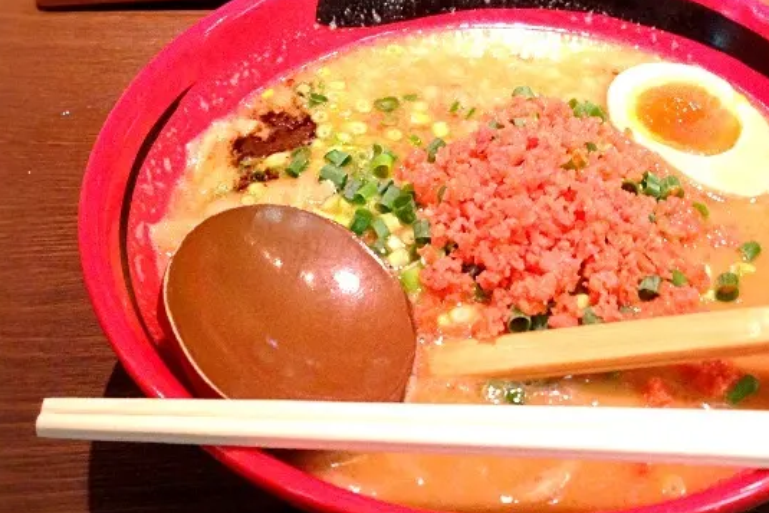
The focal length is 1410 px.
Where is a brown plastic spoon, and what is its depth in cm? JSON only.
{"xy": [286, 309], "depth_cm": 31.8}
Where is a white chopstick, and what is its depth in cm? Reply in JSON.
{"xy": [613, 433], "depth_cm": 27.1}
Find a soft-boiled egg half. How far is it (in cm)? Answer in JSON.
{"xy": [697, 127], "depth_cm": 38.2}
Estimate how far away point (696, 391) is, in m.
0.326
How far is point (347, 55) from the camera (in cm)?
40.3
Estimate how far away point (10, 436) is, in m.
0.341
